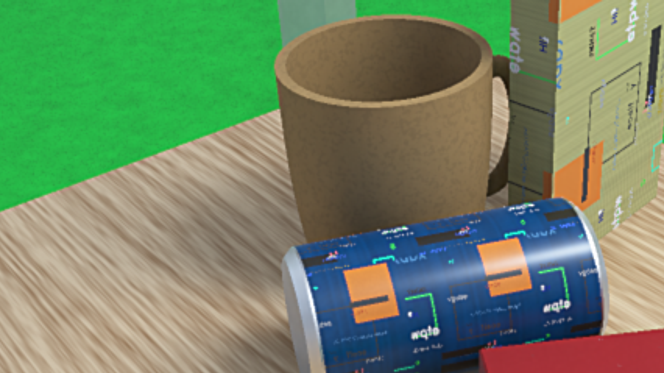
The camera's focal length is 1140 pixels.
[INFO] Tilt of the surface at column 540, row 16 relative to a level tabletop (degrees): 90
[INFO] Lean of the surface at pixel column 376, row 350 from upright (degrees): 13
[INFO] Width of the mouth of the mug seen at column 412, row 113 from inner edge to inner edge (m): 0.08
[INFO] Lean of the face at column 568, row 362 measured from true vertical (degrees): 90
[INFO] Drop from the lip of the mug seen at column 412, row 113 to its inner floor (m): 0.10
